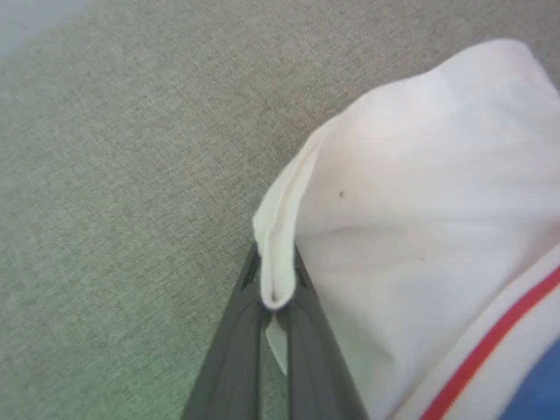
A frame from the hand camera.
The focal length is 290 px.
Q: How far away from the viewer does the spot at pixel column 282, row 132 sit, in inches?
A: 4.3 in
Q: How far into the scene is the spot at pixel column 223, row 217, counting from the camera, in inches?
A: 3.9 in
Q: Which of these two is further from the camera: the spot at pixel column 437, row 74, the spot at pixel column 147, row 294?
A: the spot at pixel column 437, row 74
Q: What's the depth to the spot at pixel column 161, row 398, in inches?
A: 3.2 in
